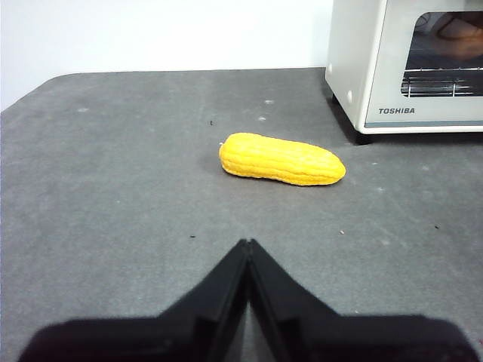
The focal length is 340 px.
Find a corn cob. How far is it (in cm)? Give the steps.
Position in the image: (281, 159)
Endpoints: (219, 150), (346, 170)
Apparent size = sqrt((346 - 219)^2 + (170 - 150)^2) = 129 px
Physical size: about 13.6 cm
Distance = focal length * physical size / apparent size = 340 * 13.6 / 129 = 35.8 cm
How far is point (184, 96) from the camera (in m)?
0.600
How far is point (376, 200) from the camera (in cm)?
34.2
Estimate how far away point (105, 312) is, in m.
0.241
